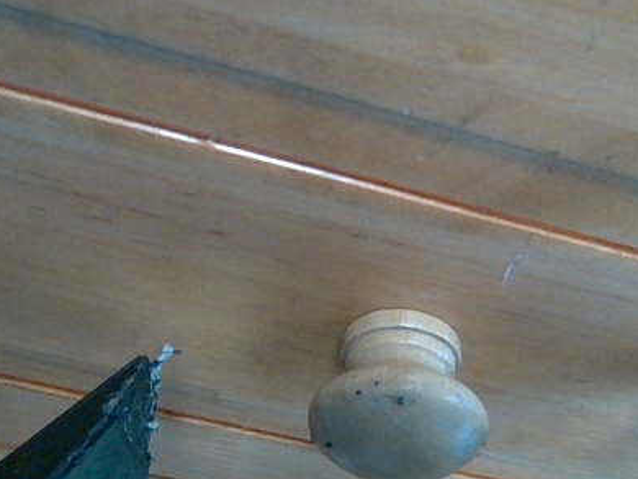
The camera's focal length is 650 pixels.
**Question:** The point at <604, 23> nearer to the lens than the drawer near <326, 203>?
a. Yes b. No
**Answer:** a

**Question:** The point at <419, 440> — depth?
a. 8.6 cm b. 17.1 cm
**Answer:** a

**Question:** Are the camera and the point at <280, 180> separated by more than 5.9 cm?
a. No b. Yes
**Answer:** b

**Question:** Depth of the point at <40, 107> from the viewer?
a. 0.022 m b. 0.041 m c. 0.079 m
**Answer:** c

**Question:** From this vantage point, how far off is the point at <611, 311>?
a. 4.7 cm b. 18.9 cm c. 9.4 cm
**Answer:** c

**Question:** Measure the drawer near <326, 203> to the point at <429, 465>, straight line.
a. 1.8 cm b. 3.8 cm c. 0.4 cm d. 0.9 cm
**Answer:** b

